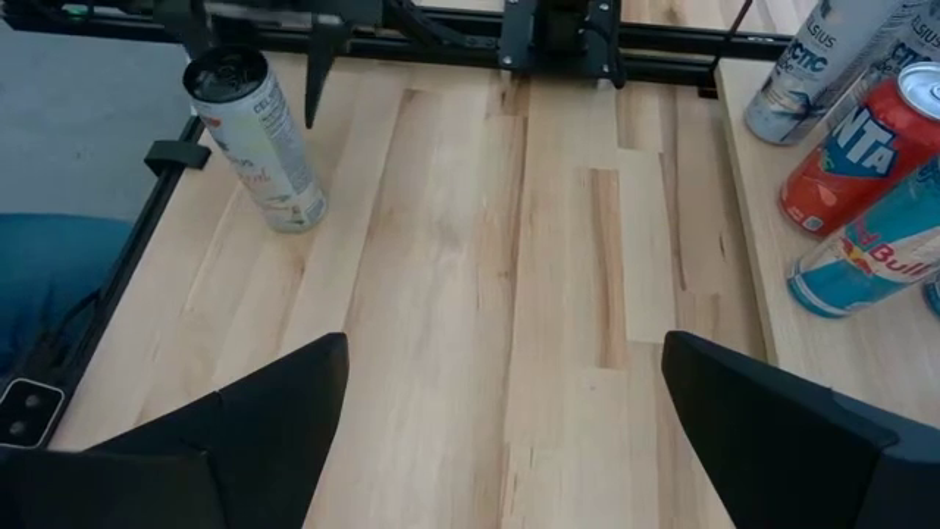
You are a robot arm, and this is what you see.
### alignment move for the red-and-white can at (883,141) in inches?
right by 10.0 and up by 1.0

### Depth estimate for the red-and-white can at (883,141), please. I need it in inches. Leave out the unit.
11.8

### what's the side-to-side gap from the fingers to the blue can at (879,254)
I need it in inches.
right by 9.4

### How much more must the gripper move forward for its fingers to be level with the blue can at (879,254) in inches? Leave out the unit.
6.8

